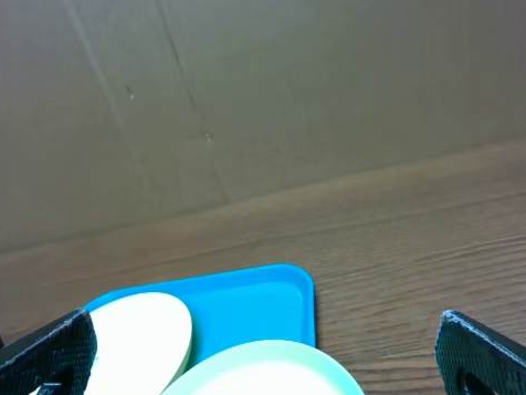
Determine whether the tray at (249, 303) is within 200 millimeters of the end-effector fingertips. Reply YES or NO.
NO.
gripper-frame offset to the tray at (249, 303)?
Left: 18 millimeters; down: 195 millimeters; forward: 235 millimeters.
